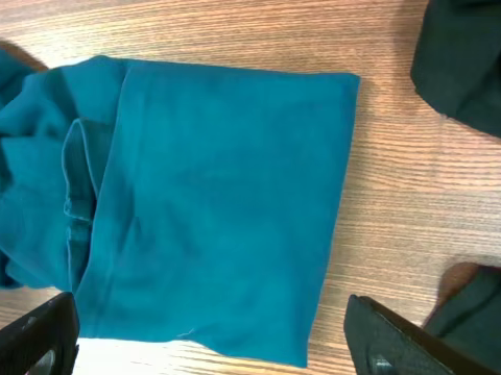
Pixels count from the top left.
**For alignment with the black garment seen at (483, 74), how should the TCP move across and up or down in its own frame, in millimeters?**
Right by 153 millimeters; up by 50 millimeters.

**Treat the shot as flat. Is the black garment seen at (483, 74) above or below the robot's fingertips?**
Above.

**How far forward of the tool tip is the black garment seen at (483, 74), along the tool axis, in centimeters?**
13.3 centimeters.

